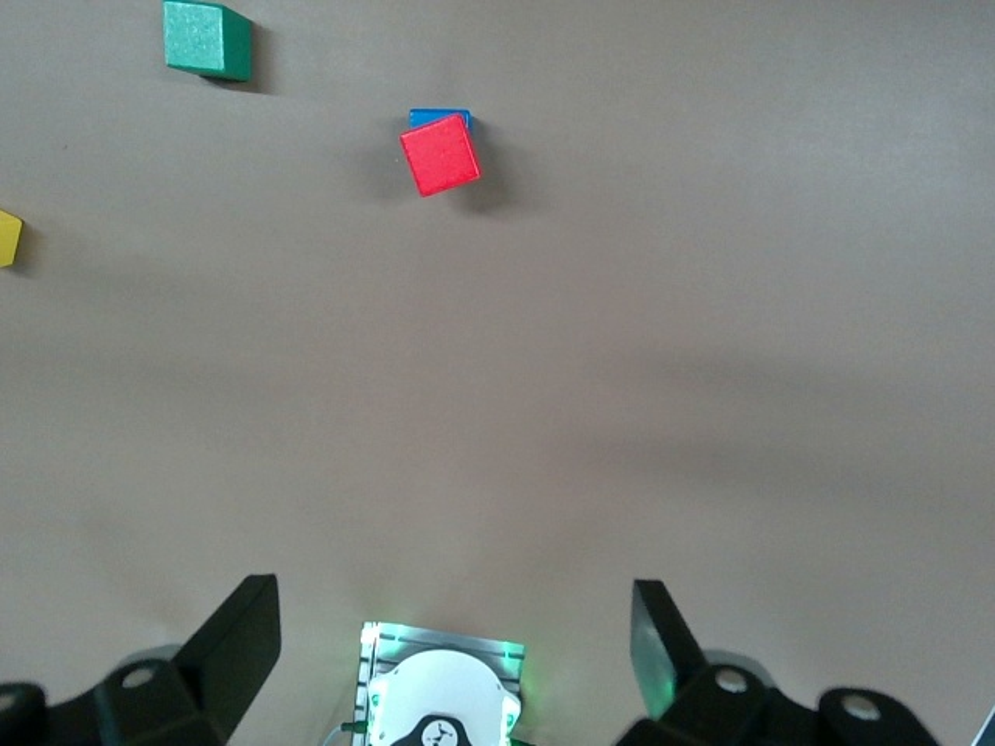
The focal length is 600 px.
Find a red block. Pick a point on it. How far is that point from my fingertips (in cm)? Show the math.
Where the fingertips would meet: pixel (461, 594), depth ≈ 16.4 cm
Red block: pixel (442, 154), depth ≈ 45.8 cm
Ahead = object depth − fingertip depth = 45.8 − 16.4 = 29.4 cm
Right of the fingertips ≈ -3.4 cm
Down from the fingertips ≈ -22.8 cm
Distance = √(ahead² + right² + down²) = √(29.4² + (-3.4)² + (-22.8)²) = 37.4 cm
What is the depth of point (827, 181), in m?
0.542
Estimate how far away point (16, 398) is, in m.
0.637
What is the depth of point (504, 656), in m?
0.727
